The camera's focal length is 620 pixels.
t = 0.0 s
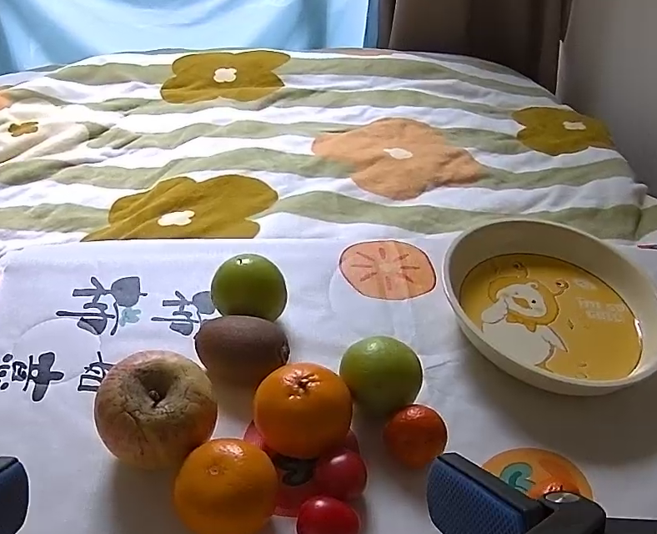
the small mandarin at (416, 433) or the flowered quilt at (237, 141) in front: The small mandarin.
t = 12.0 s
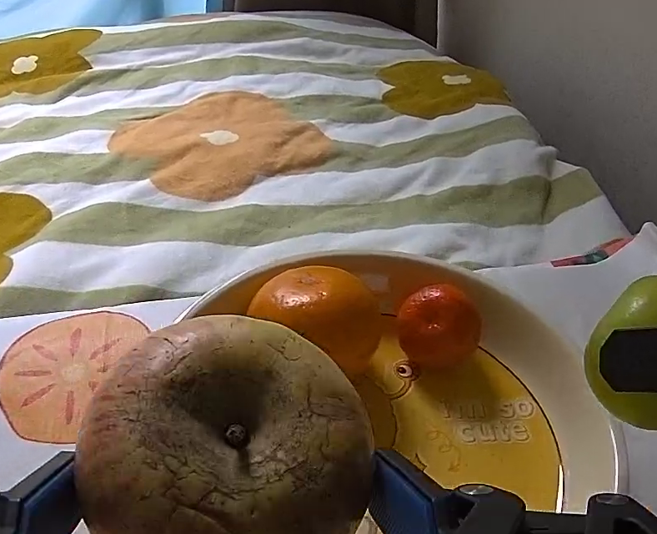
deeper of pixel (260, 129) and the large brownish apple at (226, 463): Pixel (260, 129).
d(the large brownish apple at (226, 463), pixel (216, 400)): 1.4 cm.
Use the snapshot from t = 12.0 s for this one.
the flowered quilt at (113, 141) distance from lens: 79.5 cm.
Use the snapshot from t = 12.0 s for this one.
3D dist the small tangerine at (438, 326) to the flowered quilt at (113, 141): 64.8 cm.
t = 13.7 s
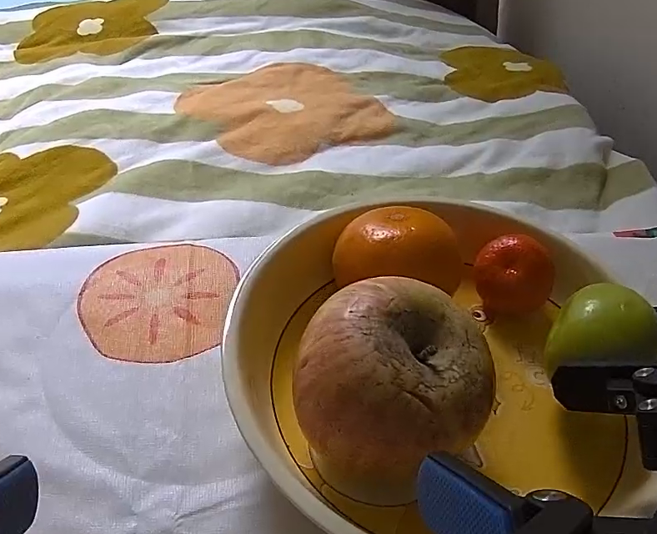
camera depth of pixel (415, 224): 27.8 cm.
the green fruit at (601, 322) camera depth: 22.7 cm.
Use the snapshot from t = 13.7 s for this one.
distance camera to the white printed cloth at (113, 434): 23.5 cm.
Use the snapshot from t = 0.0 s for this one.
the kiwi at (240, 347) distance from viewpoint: 41.0 cm.
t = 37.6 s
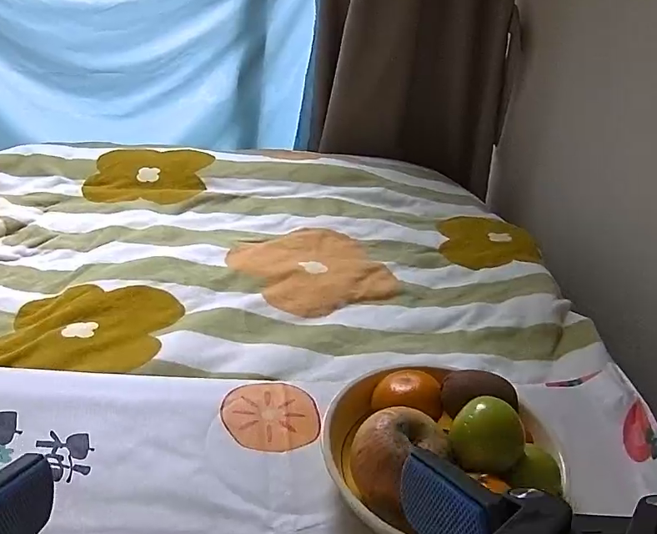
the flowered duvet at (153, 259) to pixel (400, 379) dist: 64.8 cm.
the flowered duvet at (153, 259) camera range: 103.0 cm.
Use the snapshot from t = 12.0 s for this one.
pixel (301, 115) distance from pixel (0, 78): 55.1 cm.
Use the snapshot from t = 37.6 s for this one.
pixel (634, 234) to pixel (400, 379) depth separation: 65.7 cm.
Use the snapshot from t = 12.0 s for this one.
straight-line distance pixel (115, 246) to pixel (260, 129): 30.8 cm.
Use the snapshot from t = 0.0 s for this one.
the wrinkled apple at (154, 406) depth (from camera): 33.4 cm.
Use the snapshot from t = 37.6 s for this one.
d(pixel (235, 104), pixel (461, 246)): 83.6 cm.
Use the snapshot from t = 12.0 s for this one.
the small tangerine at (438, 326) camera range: 27.7 cm.
